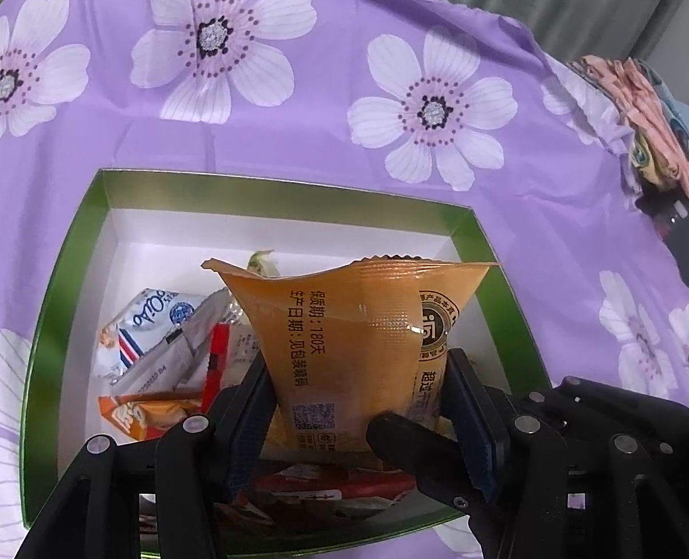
Let me know how far beyond the spot at pixel 198,434 the spot at pixel 492,105 sits along the viewing direction. Answer in a sentence. The extra depth of the spot at pixel 492,105 over the spot at pixel 198,434 is 347 mm.
depth from camera for the spot at pixel 265,242
Answer in a sentence. Seen from the camera, the spot at pixel 265,242 lies at a depth of 253 mm.
How far does the camera sit from the spot at pixel 408,185? Answer in a sentence. The spot at pixel 408,185 is at a depth of 377 mm.
distance the spot at pixel 265,242 and the spot at pixel 406,119
Answer in a sentence. The vector from the spot at pixel 265,242 to the spot at pixel 406,119 has a length of 281 mm.
Tell me the distance from the viewpoint to the spot at pixel 406,119. Answer in a sentence. The estimated depth of the spot at pixel 406,119 from the camera is 420 mm.
